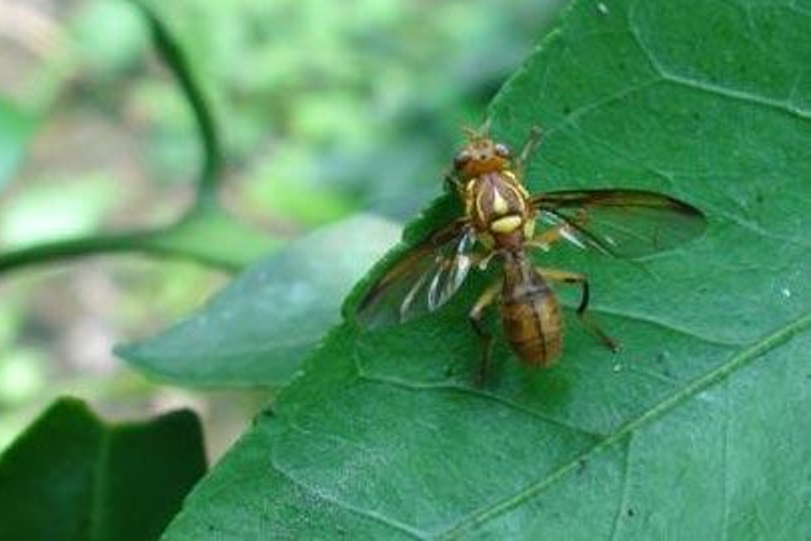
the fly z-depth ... 0.084 m
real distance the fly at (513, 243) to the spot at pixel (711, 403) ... 0.012 m
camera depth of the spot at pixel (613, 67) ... 0.075 m
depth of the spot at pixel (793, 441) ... 0.073 m
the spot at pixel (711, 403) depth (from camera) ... 0.074 m
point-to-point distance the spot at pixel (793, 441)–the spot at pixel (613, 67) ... 0.013 m
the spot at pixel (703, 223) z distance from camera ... 0.076 m
